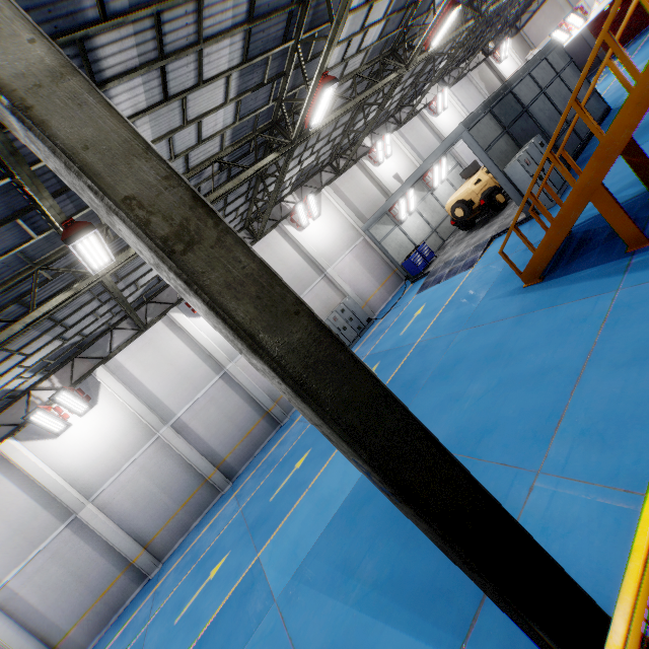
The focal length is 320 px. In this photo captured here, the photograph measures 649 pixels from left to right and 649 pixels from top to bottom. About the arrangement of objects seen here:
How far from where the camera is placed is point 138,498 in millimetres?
13992

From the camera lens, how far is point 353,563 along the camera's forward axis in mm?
5727

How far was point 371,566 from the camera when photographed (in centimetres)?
537

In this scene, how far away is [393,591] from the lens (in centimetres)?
471

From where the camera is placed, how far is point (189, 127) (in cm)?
845

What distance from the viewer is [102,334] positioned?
48.5 ft

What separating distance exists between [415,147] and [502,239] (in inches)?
591

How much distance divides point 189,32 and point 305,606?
1097 centimetres

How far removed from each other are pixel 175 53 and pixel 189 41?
380 millimetres

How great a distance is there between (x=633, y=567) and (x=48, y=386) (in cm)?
1802

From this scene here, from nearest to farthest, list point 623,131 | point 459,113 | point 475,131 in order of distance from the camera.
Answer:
point 623,131
point 475,131
point 459,113

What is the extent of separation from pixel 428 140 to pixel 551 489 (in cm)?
2720

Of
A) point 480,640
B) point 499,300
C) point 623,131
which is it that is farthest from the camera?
point 499,300

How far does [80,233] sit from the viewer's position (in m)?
6.10

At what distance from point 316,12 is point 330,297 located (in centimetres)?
1258

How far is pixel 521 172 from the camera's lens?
11773 millimetres

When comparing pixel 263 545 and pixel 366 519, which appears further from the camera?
pixel 263 545

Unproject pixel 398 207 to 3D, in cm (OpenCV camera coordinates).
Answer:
(456, -726, 2011)

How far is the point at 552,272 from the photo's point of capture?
8.33 m

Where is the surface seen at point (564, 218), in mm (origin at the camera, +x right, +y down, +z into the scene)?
(5225, -2309, 7070)

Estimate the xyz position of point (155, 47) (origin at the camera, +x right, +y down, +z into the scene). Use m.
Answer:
(-3.14, -5.16, 6.04)

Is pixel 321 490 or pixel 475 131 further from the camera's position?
pixel 475 131

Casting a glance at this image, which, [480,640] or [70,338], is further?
[70,338]
